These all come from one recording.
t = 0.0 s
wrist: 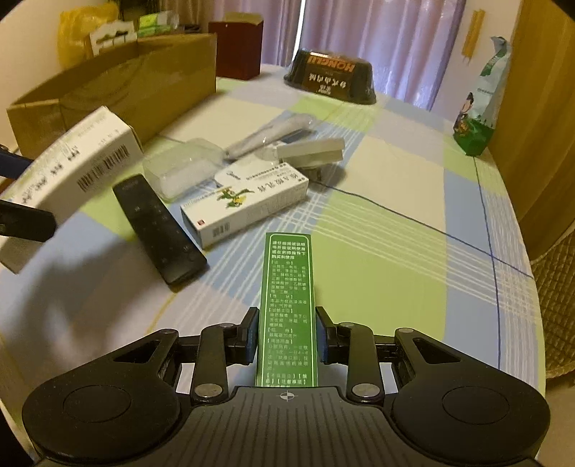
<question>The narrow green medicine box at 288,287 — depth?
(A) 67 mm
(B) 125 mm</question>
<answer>(B)</answer>
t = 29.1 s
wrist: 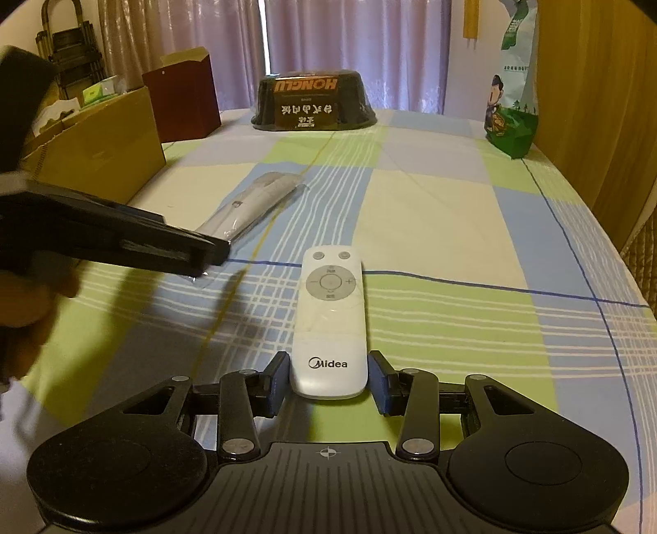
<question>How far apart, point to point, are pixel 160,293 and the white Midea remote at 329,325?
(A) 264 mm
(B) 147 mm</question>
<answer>(B)</answer>
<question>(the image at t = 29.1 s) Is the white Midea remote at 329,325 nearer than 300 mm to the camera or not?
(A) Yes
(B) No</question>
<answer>(A)</answer>
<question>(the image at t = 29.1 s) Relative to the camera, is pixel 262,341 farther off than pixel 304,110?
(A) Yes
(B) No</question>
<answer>(B)</answer>
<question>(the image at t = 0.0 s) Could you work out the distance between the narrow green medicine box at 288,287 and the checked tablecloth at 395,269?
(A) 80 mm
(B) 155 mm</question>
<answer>(B)</answer>
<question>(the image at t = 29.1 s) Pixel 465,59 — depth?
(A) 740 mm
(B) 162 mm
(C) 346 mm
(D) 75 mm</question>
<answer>(A)</answer>
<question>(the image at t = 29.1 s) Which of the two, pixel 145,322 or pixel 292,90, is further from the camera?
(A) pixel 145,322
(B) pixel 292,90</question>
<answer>(B)</answer>
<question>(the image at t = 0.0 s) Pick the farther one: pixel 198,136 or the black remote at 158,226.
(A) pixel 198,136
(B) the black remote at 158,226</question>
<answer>(A)</answer>
